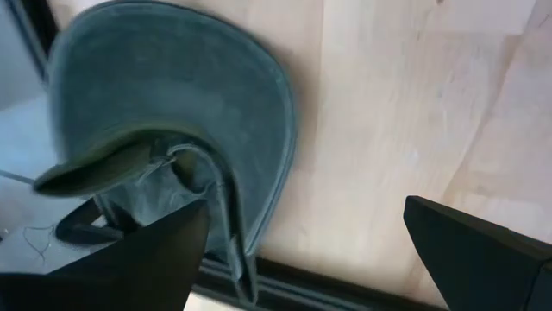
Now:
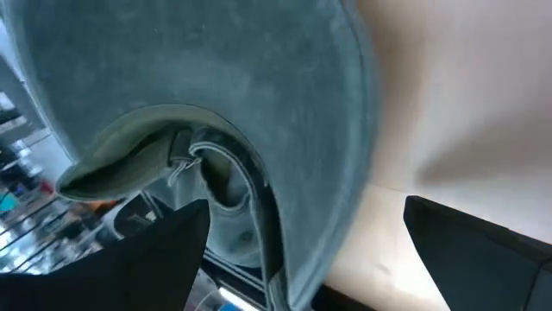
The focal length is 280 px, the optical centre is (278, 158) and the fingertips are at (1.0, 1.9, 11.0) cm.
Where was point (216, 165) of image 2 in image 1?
[183, 165]
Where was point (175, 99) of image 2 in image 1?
[162, 114]
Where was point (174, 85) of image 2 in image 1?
[164, 104]
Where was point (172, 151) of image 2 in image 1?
[153, 152]
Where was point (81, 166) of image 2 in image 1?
[68, 164]
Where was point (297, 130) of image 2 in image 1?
[253, 134]
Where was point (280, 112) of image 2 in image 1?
[241, 121]
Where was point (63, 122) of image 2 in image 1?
[66, 127]
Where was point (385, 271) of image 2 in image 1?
[304, 233]
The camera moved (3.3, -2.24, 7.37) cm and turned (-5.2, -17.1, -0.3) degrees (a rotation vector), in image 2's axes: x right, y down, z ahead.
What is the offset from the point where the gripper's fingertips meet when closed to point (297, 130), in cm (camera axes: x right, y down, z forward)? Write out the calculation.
Match in image 1: (253, 134)
Lens distortion: small
With the camera's turn undone = (253, 134) rotated by (5.2, 17.1, 0.3) degrees = (338, 107)
Parallax in x = 338 - 297 = 41 px
Pixels from centre = 338 - 278 = 60 px
Depth = (focal length * move right - pixels from centre * move ahead) / parallax = (280 * 3.3 - 60 * 7.37) / 41 = (924 - 442.2) / 41 = 481.8 / 41 = 11.8 cm
Right of the camera = (x - centre x) * depth / focal length = (297 - 278) * 11.8 / 280 = 0.8 cm
Down from the camera = (y - centre y) * depth / focal length = (130 - 158) * 11.8 / 280 = -1.2 cm
From the fingertips = (right, down, depth) - fingertips = (0.8, -1.2, 11.8) - (1.0, 1.9, 11.0) = (-0.2, -3.1, 0.8) cm
Between the fingers? no
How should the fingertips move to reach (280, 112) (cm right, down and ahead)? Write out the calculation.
Match in image 1: (241, 121)
Lens distortion: small
With the camera's turn undone = (241, 121) rotated by (5.2, 17.1, 0.3) degrees = (326, 94)
Parallax in x = 326 - 280 = 46 px
Pixels from centre = 326 - 278 = 48 px
Depth = (focal length * move right - pixels from centre * move ahead) / parallax = (280 * 3.3 - 48 * 7.37) / 46 = (924 - 353.76) / 46 = 570.24 / 46 = 12.4 cm
Right of the camera = (x - centre x) * depth / focal length = (280 - 278) * 12.4 / 280 = 0.1 cm
Down from the camera = (y - centre y) * depth / focal length = (112 - 158) * 12.4 / 280 = -2.0 cm
From the fingertips = (right, down, depth) - fingertips = (0.1, -2.0, 12.4) - (1.0, 1.9, 11.0) = (-0.9, -3.9, 1.4) cm
Between the fingers? no
